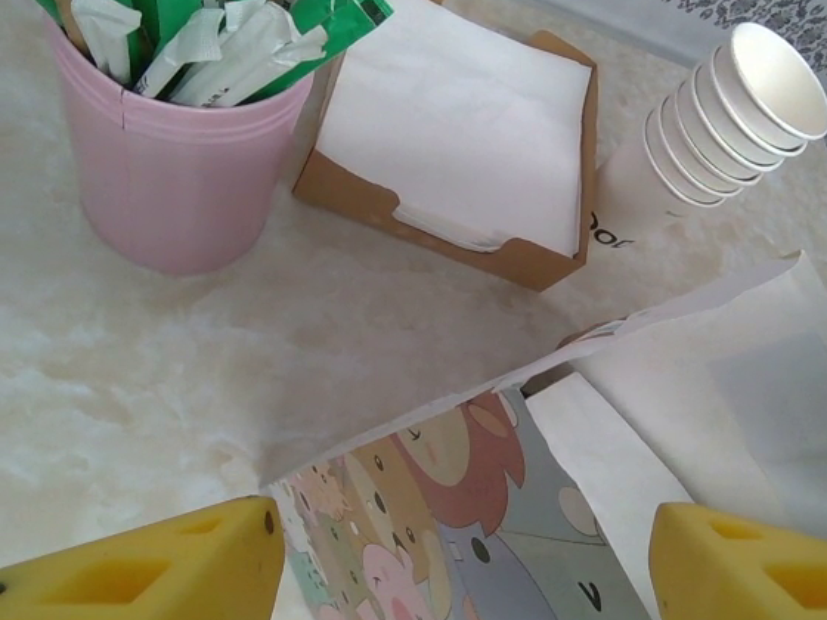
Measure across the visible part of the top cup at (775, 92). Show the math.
True size ~ 8.2 cm
Endpoints: (730, 37), (814, 140)
Size in pixels = sqrt((814 - 730)**2 + (140 - 37)**2) = 133 px
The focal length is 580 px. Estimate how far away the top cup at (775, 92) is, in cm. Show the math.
Depth = focal length * true size / size in pixels = 580 * 8.2 / 133 = 35.8 cm
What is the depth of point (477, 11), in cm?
54.7
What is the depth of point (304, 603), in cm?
31.9
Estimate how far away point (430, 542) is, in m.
0.173
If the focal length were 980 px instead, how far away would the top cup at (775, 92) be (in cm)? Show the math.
Depth = focal length * true size / size in pixels = 980 * 8.2 / 133 = 60.4 cm
